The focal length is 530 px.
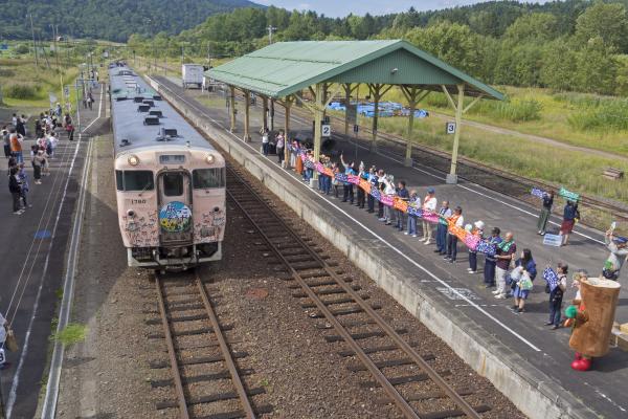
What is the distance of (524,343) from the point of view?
9.51 m

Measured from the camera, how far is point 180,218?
1205 cm

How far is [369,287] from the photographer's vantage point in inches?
503

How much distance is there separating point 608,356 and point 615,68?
52937 mm

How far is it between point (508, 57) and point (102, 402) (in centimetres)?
7219

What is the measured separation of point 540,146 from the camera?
32.7 meters

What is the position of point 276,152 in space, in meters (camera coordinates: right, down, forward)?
(-1.86, -2.86, 26.56)

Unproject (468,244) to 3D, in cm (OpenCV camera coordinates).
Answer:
(358, 81, 1229)

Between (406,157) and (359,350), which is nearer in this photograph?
(359,350)

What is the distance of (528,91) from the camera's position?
58406 millimetres

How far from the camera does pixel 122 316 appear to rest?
430 inches

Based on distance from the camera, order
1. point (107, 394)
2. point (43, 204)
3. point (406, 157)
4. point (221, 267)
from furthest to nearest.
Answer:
point (406, 157), point (43, 204), point (221, 267), point (107, 394)

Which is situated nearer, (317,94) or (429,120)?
(317,94)

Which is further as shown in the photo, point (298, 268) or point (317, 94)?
point (317, 94)

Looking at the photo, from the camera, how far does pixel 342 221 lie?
1612cm

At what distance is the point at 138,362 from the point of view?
30.6 ft

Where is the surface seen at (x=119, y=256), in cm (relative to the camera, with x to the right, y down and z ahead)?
(-513, 123, 1399)

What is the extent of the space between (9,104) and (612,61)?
5729 centimetres

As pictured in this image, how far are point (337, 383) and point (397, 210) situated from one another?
7.92 m

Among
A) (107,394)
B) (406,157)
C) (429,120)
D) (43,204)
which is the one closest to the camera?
(107,394)

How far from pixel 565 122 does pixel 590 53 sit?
18.5 meters

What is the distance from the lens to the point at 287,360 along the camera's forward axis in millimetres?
9453

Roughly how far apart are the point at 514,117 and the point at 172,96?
33802mm
